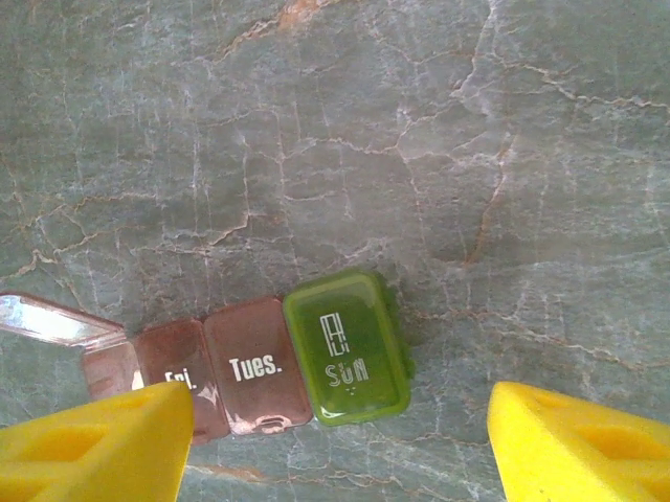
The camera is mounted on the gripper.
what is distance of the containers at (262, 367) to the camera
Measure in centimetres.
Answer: Around 12.2 centimetres.
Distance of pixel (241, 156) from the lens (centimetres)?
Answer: Roughly 14.7 centimetres from the viewpoint.
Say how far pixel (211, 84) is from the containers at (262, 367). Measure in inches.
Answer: ~4.0 inches
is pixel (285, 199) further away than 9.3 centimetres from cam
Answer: yep
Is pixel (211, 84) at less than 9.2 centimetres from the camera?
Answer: nope
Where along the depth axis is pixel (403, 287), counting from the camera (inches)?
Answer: Around 5.2 inches.
